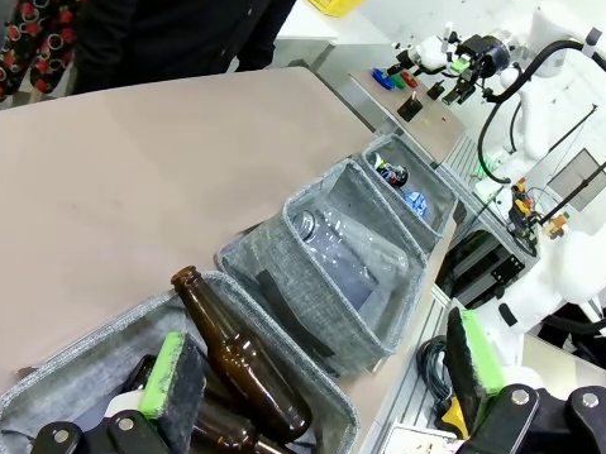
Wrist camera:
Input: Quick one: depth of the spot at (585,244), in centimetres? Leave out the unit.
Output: 81.7
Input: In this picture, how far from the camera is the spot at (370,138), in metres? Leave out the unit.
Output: 1.145
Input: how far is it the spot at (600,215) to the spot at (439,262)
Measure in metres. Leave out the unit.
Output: 2.520
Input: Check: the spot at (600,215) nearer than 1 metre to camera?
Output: No
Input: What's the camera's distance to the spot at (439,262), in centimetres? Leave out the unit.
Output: 95.3
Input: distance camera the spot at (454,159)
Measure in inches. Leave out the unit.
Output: 97.2
